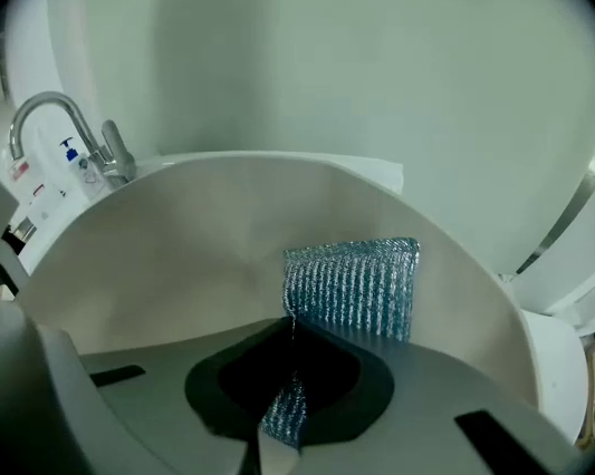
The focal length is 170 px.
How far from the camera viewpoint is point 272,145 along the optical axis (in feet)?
1.07

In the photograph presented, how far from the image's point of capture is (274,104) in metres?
0.27

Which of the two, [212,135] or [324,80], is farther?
[212,135]

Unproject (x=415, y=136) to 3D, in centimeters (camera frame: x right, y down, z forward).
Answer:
(21.0, -17.9, 23.7)

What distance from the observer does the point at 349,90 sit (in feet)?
0.73

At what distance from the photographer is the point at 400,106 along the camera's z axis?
0.701 ft

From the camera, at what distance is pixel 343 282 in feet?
0.37

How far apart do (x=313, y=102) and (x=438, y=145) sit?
0.24 metres

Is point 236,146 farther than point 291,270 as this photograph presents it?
Yes

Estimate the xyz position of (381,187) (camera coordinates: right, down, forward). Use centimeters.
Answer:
(10.1, -6.0, 18.7)

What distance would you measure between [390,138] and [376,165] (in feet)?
0.43

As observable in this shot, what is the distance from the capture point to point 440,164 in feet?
0.82

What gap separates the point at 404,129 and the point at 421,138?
0.115 feet

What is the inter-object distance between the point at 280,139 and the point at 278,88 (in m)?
0.10

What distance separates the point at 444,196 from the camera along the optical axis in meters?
0.29

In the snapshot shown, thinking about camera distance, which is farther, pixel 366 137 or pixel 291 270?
pixel 366 137

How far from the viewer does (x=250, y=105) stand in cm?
27.2

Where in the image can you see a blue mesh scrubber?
[353, 284]
